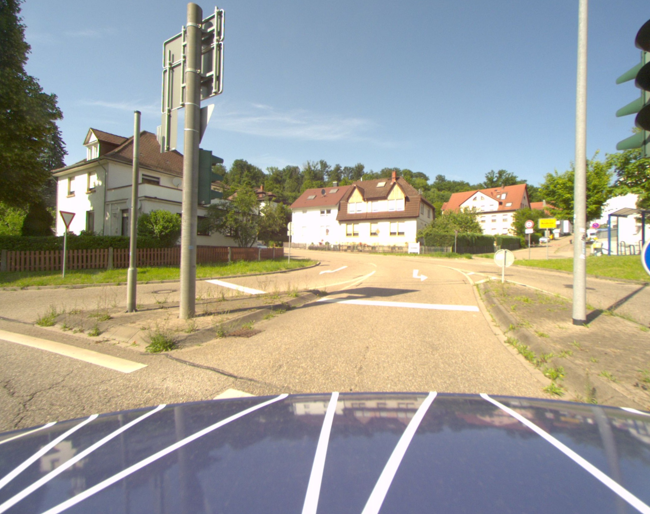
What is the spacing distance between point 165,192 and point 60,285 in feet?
31.5

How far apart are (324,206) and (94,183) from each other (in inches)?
1078

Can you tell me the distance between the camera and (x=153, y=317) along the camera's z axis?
659 centimetres

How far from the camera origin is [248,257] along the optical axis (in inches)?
795

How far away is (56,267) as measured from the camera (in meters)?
13.6

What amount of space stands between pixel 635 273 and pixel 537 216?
209 ft

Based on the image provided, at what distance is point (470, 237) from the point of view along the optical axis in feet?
118

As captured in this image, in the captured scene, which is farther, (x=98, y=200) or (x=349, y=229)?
(x=349, y=229)

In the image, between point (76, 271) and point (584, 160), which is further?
point (76, 271)

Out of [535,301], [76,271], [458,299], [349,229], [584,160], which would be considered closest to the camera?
[584,160]

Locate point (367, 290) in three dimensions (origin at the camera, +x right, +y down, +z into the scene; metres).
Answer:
(1.65, 1.24, 10.85)

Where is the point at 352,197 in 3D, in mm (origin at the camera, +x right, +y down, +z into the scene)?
(4382, -9305, 44535)

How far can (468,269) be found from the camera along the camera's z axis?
59.2 ft

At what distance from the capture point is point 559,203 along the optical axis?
746 inches

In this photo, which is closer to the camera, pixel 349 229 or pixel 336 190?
pixel 349 229

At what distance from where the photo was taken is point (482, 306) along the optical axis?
7628 mm

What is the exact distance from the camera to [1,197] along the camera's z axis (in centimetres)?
1409

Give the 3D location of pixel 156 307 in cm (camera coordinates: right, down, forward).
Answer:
(-460, 139, 817)

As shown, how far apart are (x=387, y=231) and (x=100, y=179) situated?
30414 mm

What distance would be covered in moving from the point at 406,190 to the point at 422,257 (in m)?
12.8

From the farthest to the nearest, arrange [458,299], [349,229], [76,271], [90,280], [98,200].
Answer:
1. [349,229]
2. [98,200]
3. [76,271]
4. [90,280]
5. [458,299]

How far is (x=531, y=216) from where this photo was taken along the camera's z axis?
177 feet

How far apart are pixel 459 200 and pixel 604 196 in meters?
59.9
